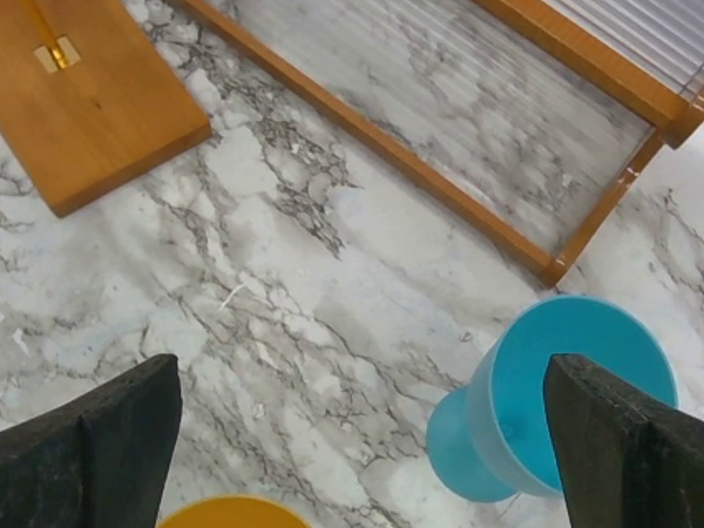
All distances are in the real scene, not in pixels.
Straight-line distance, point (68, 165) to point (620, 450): 426 mm.
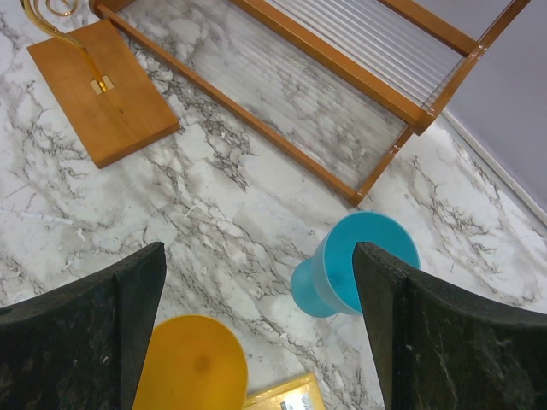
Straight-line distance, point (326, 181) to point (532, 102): 298 mm.
